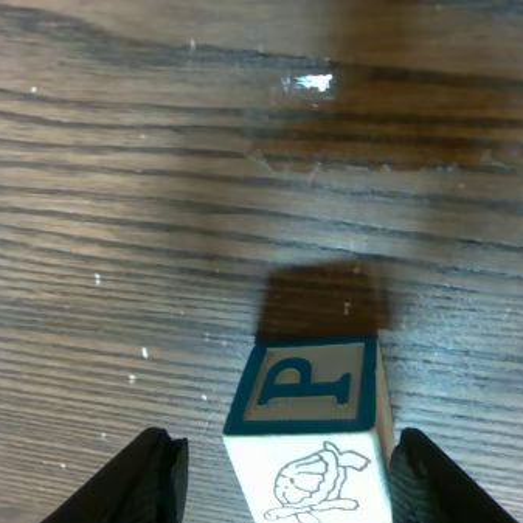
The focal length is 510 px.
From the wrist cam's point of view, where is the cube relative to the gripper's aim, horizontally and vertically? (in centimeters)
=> Right 0.8 cm, up 0.7 cm
